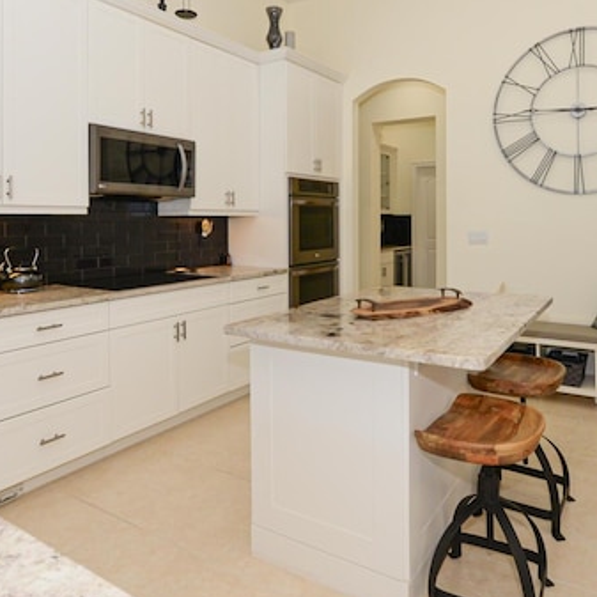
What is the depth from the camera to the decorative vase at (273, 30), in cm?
421.1
